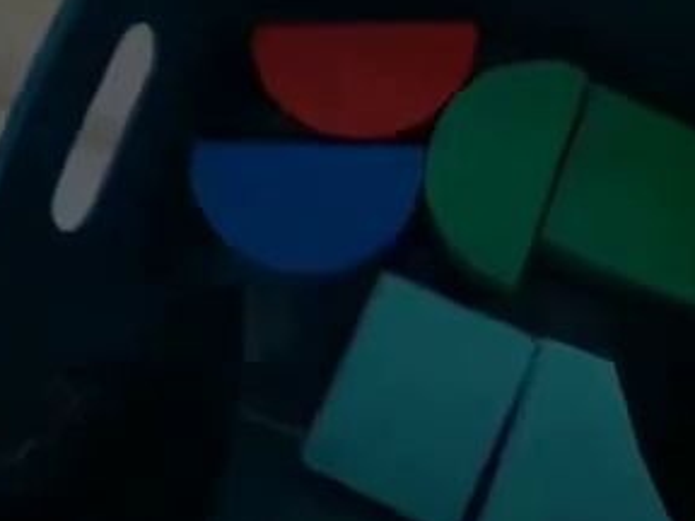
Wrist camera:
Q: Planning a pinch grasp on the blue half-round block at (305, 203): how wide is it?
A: 2.1 cm wide.
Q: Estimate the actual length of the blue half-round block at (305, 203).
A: 3.4 cm.
